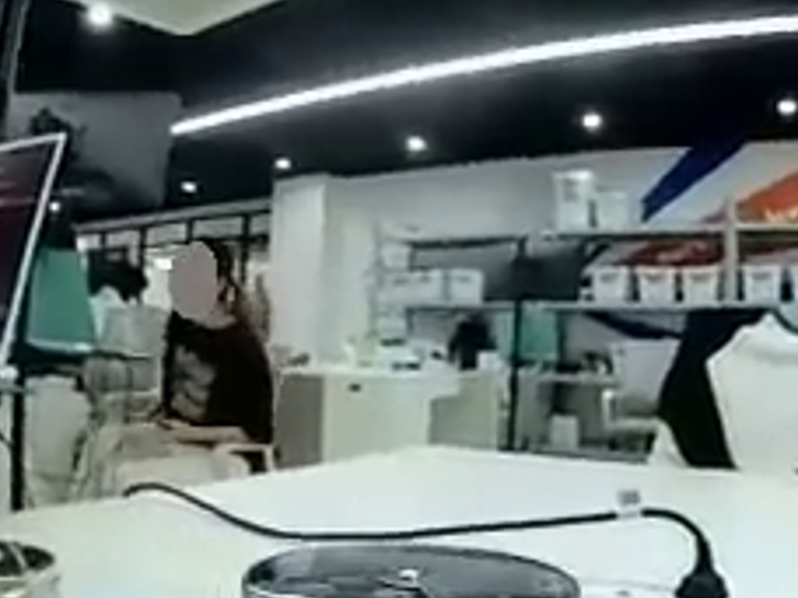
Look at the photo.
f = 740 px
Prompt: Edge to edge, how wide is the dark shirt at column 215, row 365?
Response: 36.9 cm

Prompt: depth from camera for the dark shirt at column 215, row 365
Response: 230.2 cm

